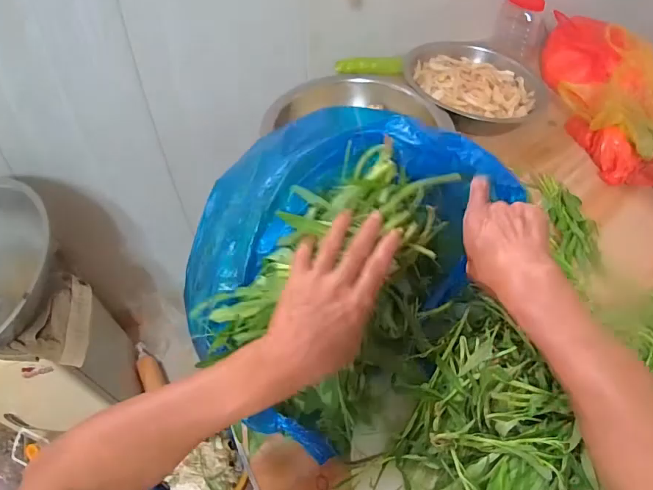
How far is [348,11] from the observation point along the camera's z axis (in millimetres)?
882

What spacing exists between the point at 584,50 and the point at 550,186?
0.41 m

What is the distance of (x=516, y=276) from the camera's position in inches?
13.99

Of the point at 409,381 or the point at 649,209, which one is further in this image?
the point at 649,209

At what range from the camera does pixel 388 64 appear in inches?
35.12

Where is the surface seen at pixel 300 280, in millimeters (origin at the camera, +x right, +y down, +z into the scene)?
(-25, 33, 429)

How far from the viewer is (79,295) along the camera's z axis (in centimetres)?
77.4

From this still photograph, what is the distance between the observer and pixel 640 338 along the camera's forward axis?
482 millimetres

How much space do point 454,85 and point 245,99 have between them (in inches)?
17.85

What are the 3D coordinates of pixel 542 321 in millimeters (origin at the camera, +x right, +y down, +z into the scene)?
(171, 62, 329)

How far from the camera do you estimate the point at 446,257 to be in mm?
561

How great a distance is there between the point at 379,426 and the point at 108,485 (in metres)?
0.28

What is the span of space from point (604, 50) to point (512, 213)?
2.305ft

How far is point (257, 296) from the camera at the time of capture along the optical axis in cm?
45.4

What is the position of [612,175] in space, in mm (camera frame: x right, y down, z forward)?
(514, -123, 690)

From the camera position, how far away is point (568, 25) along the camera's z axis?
0.86 m

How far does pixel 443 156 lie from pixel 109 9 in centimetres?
65.7

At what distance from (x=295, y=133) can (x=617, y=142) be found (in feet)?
1.87

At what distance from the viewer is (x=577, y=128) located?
765 millimetres
